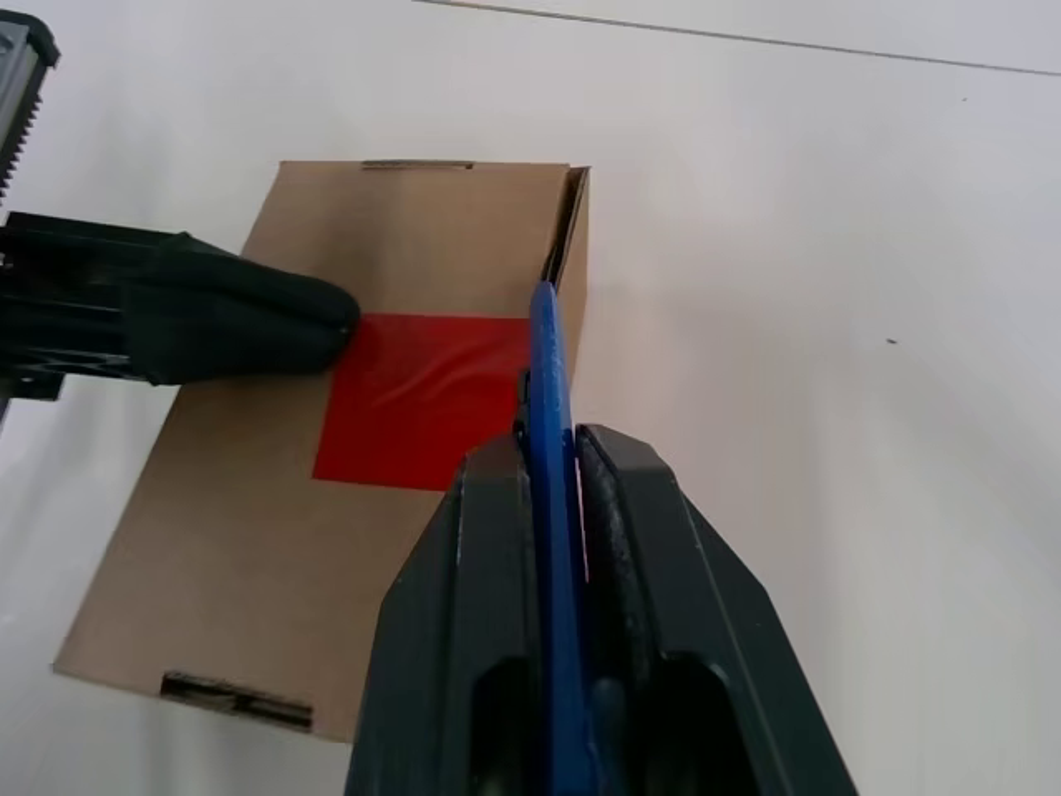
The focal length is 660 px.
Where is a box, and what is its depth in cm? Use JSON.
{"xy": [244, 576], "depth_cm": 13.5}
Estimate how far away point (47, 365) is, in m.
0.149
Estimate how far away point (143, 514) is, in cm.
14.6
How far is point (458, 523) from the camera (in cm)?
6.9
